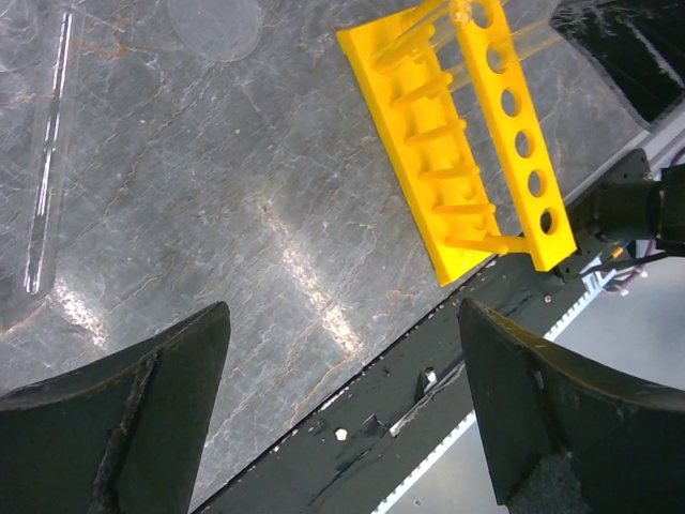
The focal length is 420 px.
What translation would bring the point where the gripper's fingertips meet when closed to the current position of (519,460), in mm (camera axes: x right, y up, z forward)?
(42, -29, -51)

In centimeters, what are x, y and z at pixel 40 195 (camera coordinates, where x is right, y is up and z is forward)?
(-19.1, 3.9, 25.7)

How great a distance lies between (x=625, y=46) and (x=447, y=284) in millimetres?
242

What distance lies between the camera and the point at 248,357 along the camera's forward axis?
12.64 inches

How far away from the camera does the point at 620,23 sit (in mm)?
193

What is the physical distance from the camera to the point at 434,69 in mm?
361

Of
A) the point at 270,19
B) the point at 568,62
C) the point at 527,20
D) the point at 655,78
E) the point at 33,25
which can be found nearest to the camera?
the point at 655,78

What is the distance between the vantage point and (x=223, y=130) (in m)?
0.302

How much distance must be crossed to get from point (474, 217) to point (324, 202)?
0.148 meters

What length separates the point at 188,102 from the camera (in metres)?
0.291

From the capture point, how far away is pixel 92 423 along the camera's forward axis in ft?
0.228

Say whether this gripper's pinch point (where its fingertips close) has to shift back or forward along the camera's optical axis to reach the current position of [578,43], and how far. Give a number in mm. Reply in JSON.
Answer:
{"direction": "forward", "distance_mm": 61}

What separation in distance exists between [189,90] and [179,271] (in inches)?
4.97

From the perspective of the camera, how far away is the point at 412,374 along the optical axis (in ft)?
1.271

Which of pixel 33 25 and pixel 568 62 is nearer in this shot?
pixel 33 25

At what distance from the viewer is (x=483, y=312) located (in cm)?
12.8

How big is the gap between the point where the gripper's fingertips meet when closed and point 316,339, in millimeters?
203

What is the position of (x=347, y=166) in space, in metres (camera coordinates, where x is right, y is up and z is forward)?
(-0.001, 0.076, 0.346)

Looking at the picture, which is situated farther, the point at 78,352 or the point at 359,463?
the point at 359,463

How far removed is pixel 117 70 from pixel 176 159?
0.213 ft

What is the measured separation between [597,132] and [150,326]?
506 mm

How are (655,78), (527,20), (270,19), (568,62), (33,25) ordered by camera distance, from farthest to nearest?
(568,62)
(527,20)
(270,19)
(33,25)
(655,78)

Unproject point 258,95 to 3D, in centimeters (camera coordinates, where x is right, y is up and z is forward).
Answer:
(-6.7, 12.1, 31.1)

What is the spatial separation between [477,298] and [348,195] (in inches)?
6.77

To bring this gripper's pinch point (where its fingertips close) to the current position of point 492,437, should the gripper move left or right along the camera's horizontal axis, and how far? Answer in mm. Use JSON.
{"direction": "right", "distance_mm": 42}

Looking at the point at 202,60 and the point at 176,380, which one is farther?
the point at 202,60

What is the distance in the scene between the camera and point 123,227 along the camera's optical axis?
278 mm
